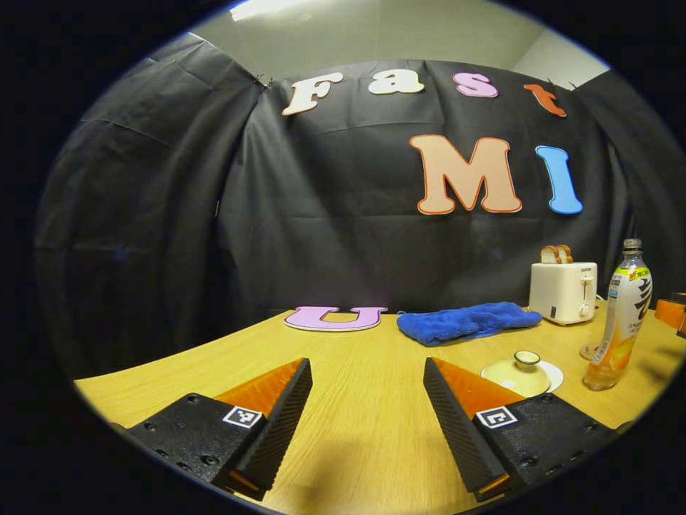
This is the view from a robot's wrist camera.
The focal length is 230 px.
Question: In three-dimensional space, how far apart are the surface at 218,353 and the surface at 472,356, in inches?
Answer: 17.6 in

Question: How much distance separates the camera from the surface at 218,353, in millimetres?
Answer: 333 mm

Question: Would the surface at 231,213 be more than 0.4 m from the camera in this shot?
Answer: yep

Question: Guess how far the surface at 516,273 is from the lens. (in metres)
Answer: 0.605 m

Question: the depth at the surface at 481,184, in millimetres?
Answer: 639 mm

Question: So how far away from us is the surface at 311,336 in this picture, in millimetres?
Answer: 485 mm

